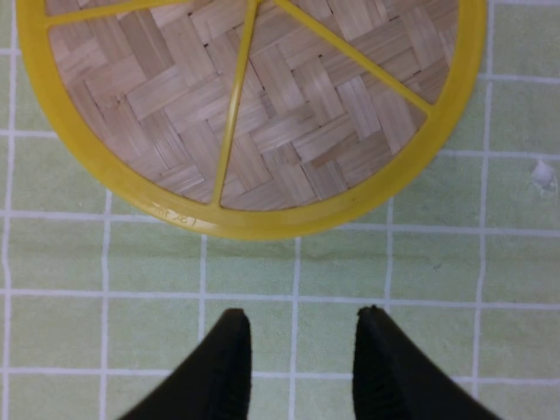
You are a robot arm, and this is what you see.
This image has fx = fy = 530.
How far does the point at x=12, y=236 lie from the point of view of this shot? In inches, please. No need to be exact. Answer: 10 inches.
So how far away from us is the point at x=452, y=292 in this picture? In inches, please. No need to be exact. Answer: 11 inches.
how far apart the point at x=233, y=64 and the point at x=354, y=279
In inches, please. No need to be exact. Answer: 5 inches.
